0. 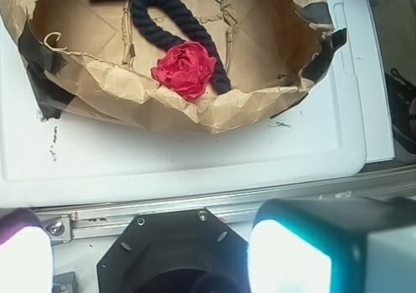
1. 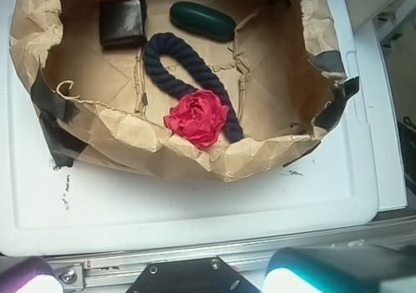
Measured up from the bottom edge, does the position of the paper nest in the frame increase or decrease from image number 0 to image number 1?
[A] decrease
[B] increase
A
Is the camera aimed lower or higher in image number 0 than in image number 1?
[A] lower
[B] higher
A
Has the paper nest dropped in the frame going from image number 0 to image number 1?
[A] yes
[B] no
A
